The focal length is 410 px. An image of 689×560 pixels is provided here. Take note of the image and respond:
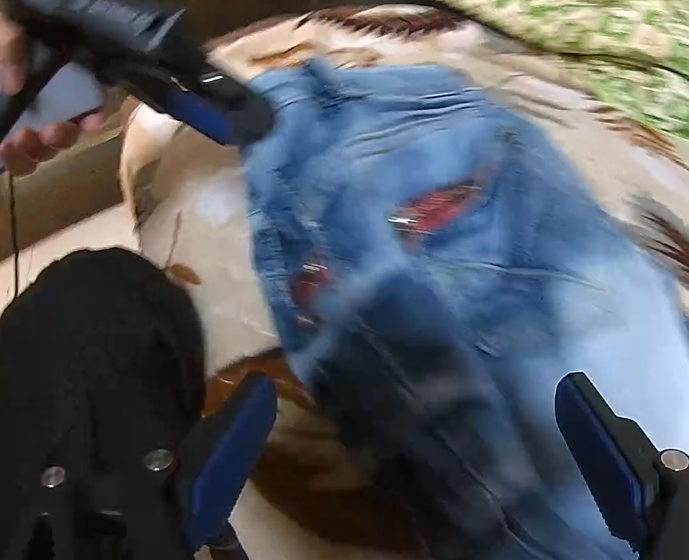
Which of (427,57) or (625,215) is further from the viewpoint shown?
(427,57)

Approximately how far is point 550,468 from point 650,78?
46.9cm

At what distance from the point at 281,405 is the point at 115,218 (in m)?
0.986

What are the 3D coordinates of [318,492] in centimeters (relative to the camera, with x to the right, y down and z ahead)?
(-1.4, 9.3, 16.4)

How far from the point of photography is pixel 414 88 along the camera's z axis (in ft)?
0.821

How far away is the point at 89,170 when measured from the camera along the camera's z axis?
35.32 inches

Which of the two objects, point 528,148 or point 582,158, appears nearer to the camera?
point 528,148

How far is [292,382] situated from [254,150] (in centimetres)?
12.2

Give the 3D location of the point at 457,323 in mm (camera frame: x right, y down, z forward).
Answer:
(47, 19, 168)

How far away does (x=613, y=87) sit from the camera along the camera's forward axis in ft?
1.215

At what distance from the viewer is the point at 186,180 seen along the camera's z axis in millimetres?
303

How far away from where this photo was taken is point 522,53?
425 mm

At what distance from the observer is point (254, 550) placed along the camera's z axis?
0.155m

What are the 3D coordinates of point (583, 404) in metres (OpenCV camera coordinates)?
(0.058, 0.032, 0.087)

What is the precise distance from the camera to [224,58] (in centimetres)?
41.9

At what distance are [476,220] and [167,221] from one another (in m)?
0.218

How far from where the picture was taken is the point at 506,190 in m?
0.205

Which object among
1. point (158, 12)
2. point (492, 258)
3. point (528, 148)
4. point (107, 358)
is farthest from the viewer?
point (528, 148)

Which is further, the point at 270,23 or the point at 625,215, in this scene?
the point at 270,23

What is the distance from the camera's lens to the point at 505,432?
0.141 meters

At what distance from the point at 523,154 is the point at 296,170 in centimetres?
13.4

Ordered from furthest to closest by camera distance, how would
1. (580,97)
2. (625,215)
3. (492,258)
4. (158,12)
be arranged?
(580,97) → (625,215) → (492,258) → (158,12)

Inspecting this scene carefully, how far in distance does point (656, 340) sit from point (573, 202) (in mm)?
91
